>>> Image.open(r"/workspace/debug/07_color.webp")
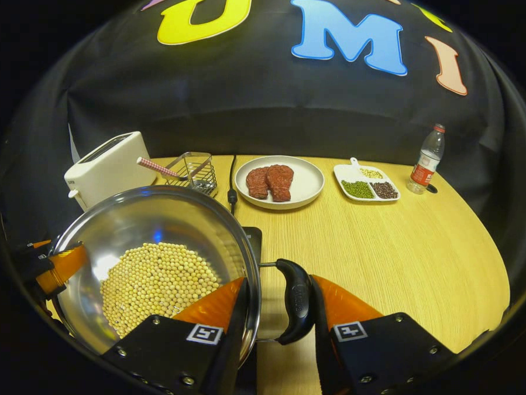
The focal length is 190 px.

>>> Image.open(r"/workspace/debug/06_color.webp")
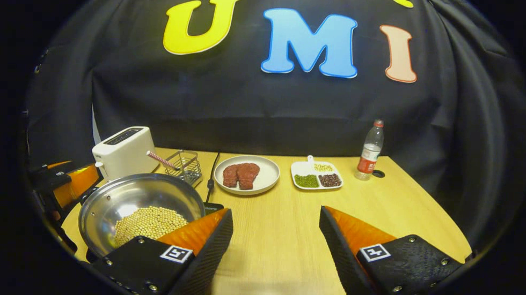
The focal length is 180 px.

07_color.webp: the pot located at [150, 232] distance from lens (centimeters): 22.6
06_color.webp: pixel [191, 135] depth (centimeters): 67.6
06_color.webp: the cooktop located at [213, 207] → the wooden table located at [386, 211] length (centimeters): 44.4
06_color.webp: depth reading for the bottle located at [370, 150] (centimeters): 45.8
